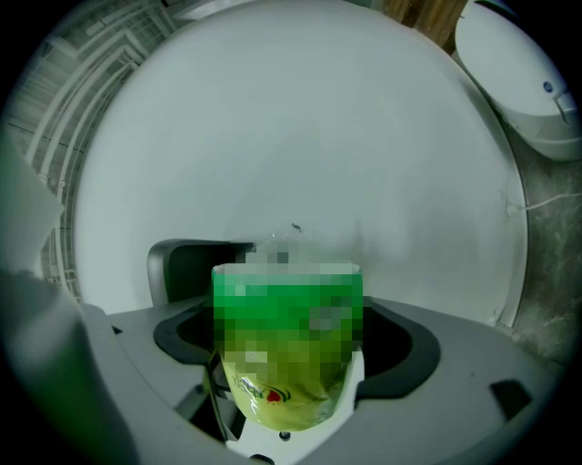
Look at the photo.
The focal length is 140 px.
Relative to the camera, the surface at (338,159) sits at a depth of 14.3 cm.
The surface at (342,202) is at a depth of 14.2 cm.
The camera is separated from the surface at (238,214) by 15.4 cm.
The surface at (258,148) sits 15.5 cm from the camera.
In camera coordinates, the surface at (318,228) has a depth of 14.5 cm.
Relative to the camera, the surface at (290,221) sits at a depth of 14.8 cm.
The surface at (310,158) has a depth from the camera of 14.7 cm.
